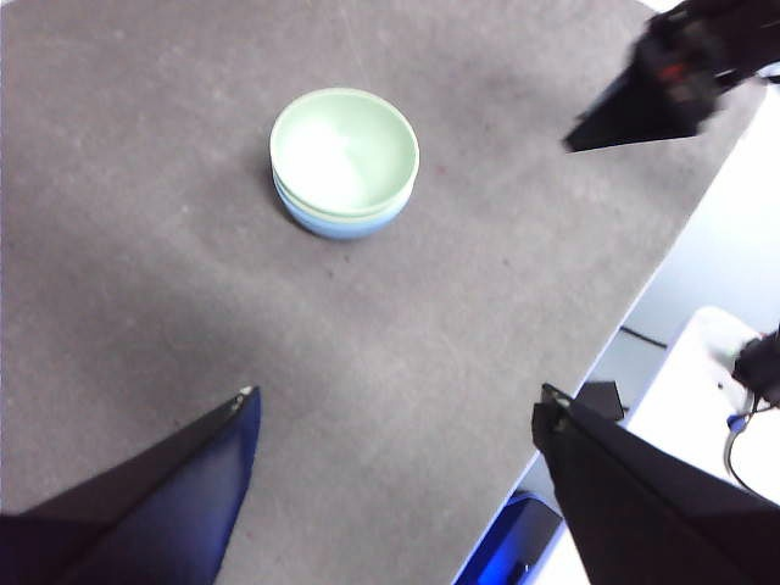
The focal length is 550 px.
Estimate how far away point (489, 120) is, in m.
0.678
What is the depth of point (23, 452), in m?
0.441
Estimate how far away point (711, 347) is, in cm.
55.6
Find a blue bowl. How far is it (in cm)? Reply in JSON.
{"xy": [329, 228], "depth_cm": 53.4}
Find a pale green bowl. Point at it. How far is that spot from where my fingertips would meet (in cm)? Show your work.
Where the fingertips would meet: at (398, 405), depth ≈ 13.3 cm
Pale green bowl: at (345, 151), depth ≈ 60.4 cm
Ahead = object depth − fingertip depth = 60.4 − 13.3 = 47.1 cm
Right of the fingertips ≈ -5.8 cm
Down from the fingertips ≈ -18.2 cm
Straight-line distance = √(ahead² + right² + down²) = √(47.1² + (-5.8)² + (-18.2)²) = 50.8 cm
